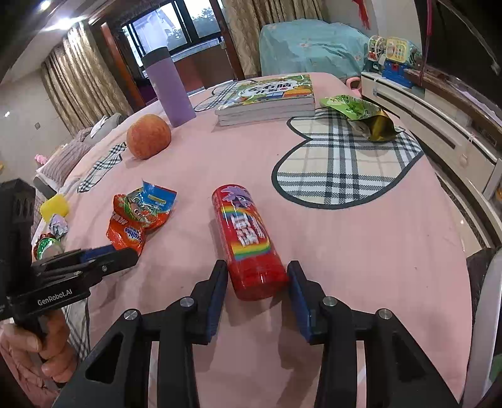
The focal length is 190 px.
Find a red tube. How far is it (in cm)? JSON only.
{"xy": [257, 271], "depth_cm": 10.1}
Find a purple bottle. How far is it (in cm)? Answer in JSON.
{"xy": [157, 62], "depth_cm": 26.2}
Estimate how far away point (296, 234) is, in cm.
14.1
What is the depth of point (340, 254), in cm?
12.1
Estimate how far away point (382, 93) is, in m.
0.89
